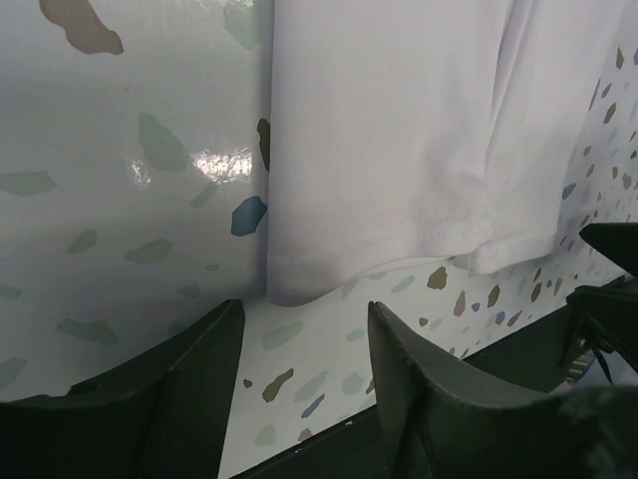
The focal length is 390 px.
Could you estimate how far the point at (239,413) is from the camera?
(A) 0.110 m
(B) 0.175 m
B
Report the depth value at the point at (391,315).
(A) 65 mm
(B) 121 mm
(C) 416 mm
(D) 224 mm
B
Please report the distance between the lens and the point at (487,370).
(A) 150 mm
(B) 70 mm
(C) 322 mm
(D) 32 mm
C
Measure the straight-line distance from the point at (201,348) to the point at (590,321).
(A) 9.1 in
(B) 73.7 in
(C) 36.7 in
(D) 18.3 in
A
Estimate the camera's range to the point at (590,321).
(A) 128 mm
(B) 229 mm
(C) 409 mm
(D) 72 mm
B
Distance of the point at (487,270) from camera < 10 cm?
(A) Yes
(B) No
B
